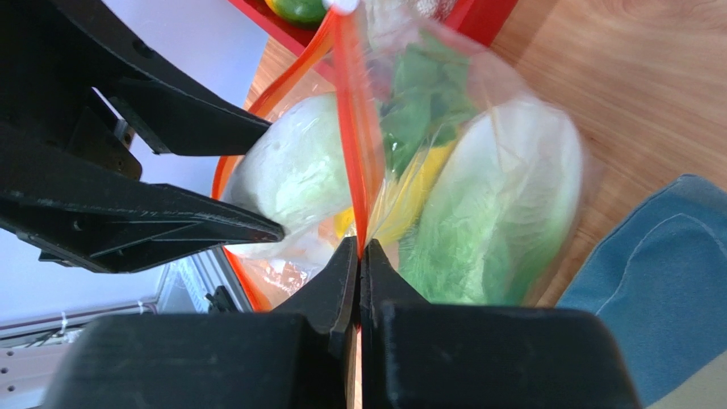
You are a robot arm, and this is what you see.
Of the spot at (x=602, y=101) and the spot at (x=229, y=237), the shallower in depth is the spot at (x=229, y=237).
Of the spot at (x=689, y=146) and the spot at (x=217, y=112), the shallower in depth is the spot at (x=217, y=112).
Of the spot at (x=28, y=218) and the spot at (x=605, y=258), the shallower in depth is the spot at (x=28, y=218).
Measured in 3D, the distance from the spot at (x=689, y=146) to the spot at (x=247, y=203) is 278 mm.
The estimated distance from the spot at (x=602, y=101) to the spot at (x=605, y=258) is 138 mm.
